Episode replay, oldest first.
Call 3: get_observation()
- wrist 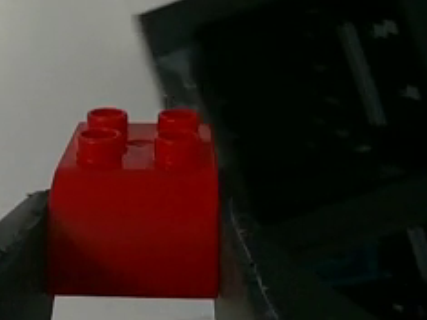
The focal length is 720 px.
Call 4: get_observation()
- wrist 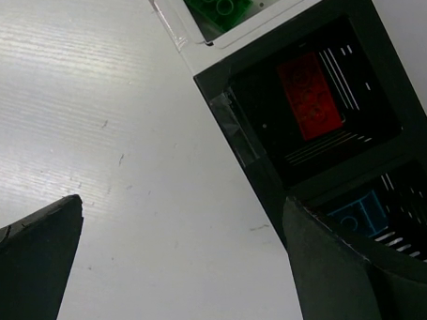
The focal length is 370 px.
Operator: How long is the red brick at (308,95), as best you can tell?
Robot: I'd say 6.3 centimeters.
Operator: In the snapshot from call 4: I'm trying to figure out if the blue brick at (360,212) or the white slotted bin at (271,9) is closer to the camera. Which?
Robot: Going with the white slotted bin.
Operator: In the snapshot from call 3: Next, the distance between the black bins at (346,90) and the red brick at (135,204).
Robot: Approximately 24.4 centimeters.
